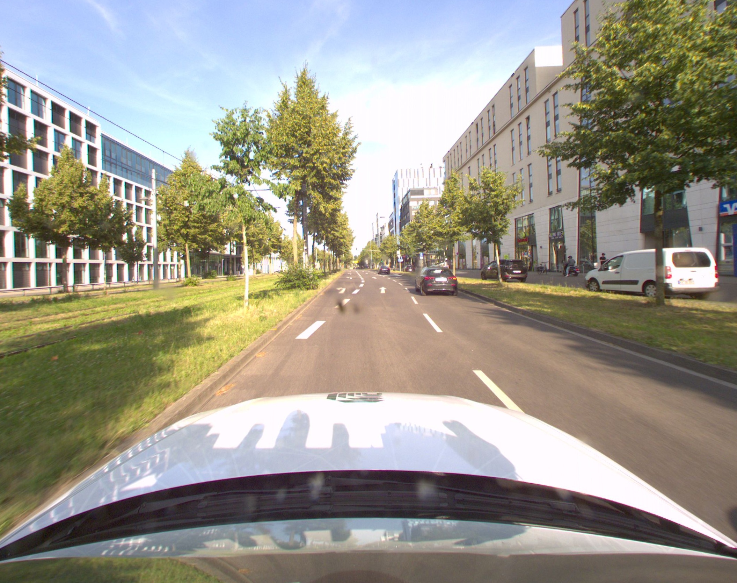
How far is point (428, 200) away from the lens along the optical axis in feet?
127

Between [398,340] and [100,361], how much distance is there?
5106mm

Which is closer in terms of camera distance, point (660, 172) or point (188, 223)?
point (660, 172)

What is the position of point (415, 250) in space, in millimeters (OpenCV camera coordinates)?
(6748, -6129, 50407)

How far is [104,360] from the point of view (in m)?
5.08

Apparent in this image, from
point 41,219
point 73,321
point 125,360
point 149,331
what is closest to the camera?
point 125,360

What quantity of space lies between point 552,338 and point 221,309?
30.5ft

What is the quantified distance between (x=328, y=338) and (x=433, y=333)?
94.4 inches

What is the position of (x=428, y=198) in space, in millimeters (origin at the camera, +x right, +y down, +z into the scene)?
(6757, -10576, 38472)

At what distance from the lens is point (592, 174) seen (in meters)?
9.05

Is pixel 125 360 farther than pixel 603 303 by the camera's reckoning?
No

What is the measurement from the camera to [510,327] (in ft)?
28.2

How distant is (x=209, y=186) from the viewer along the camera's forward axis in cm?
872

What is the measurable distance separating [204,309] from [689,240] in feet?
99.4

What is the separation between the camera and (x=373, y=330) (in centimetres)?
825

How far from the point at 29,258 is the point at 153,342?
157ft

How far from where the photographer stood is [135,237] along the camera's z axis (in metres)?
37.3

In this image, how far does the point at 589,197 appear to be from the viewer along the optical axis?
10.7 meters

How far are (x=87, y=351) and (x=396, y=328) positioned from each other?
20.9ft

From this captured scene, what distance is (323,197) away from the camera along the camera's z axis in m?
19.8

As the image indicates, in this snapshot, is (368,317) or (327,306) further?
(327,306)

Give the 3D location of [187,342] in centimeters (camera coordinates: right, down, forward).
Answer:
(-338, 93, 620)

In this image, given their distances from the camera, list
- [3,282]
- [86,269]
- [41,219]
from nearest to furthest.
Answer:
[41,219] < [3,282] < [86,269]
